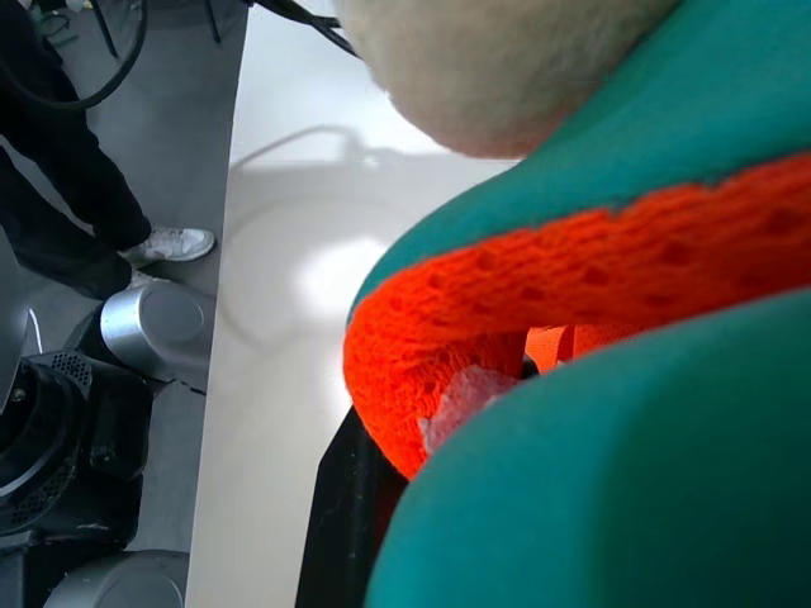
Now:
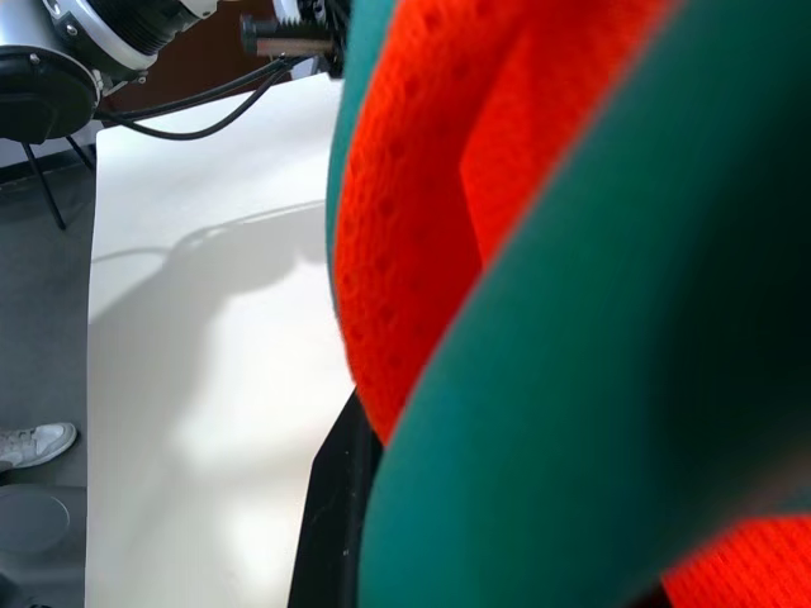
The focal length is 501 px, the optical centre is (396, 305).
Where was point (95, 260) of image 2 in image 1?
[242, 89]
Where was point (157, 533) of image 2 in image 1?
[268, 360]
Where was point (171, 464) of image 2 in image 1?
[287, 303]
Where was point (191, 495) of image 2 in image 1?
[300, 336]
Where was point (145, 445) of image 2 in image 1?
[267, 280]
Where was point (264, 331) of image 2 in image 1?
[388, 194]
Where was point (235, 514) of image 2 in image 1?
[334, 362]
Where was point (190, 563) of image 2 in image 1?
[292, 392]
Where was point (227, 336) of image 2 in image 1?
[353, 192]
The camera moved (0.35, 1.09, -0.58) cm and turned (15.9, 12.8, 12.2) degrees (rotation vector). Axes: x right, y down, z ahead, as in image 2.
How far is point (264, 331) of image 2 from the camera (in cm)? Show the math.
Same point in image 1: (388, 194)
Lens distortion: small
Corrected for the turn = (388, 194) rotated by (-15.9, -12.8, -12.2) degrees = (266, 349)
Shift in y = 349 - 331 = 18 px
Pixels from centre = 349 - 305 = 44 px
Depth = (focal length * move down - pixels from centre * move ahead) / shift = (501 * 1.09 - 44 * (-0.58)) / 18 = (546.09 - (-25.52)) / 18 = 571.61 / 18 = 31.8 cm
